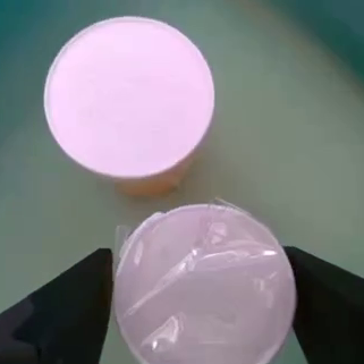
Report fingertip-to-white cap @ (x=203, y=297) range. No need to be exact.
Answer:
24 mm
